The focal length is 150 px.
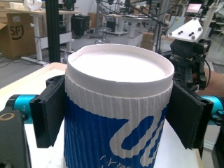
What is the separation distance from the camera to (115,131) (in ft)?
0.245

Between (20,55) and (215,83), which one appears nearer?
(215,83)

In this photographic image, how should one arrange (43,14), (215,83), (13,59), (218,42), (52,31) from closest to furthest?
1. (215,83)
2. (52,31)
3. (43,14)
4. (13,59)
5. (218,42)

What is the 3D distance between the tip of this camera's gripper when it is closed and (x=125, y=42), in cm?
417.2

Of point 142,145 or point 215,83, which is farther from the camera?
point 215,83

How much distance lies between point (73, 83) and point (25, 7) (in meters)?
2.358

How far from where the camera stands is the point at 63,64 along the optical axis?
2.343 ft

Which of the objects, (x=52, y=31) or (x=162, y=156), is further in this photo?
(x=52, y=31)

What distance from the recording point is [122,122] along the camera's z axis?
7.3 cm

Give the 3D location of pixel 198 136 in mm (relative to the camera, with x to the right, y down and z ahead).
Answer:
(43, 26, 79)

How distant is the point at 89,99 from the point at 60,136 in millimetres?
286

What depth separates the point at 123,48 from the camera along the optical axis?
0.119 m

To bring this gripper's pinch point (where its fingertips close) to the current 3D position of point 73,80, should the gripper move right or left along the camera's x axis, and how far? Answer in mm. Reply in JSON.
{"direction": "left", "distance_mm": 20}

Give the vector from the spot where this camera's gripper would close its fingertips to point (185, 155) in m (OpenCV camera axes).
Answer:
(0.152, 0.140, 0.212)

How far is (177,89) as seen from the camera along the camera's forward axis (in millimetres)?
91

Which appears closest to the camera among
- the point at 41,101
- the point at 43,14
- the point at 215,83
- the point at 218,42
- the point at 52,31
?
the point at 41,101

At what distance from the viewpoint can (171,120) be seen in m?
0.097

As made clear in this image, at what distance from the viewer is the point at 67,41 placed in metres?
2.577

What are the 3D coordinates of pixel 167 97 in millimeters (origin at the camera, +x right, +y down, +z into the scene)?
(29, 7, 82)

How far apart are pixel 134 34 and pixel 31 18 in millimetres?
1679

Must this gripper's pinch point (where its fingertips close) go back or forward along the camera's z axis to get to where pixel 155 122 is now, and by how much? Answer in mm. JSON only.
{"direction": "back", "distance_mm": 32}

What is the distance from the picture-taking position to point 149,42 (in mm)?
3247

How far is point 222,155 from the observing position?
0.071m

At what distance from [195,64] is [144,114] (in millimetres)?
275

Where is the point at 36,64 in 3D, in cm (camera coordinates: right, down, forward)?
(-115.1, -30.2, 220.7)

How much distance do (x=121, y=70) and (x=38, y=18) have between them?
2313 mm
